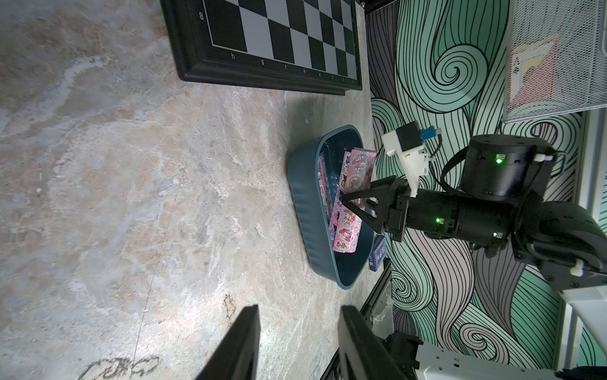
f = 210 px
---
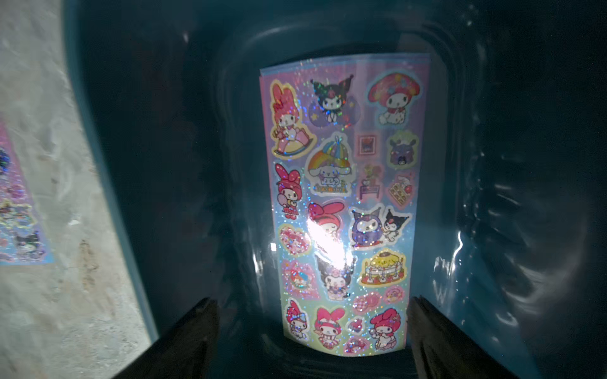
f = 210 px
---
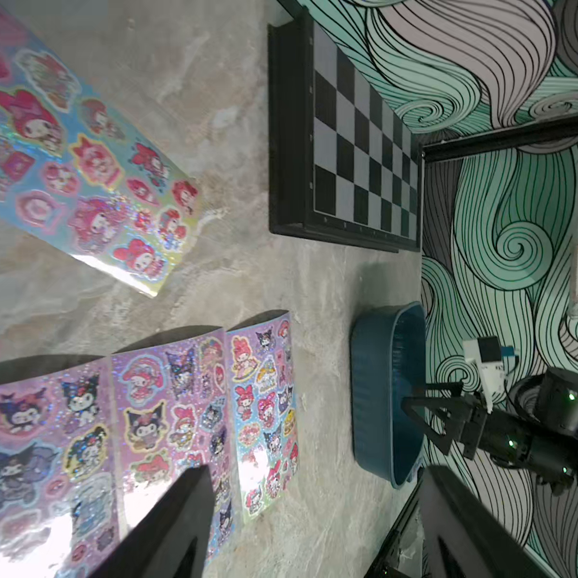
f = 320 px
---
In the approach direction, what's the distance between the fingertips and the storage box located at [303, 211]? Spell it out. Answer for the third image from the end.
Twenty-two centimetres

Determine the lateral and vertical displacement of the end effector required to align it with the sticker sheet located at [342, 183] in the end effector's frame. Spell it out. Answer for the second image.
Right: two centimetres, then up: four centimetres

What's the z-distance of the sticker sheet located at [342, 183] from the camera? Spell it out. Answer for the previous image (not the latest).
Twelve centimetres

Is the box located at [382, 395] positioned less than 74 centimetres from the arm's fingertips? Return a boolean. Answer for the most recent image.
True

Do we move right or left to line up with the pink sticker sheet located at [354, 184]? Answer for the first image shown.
Right

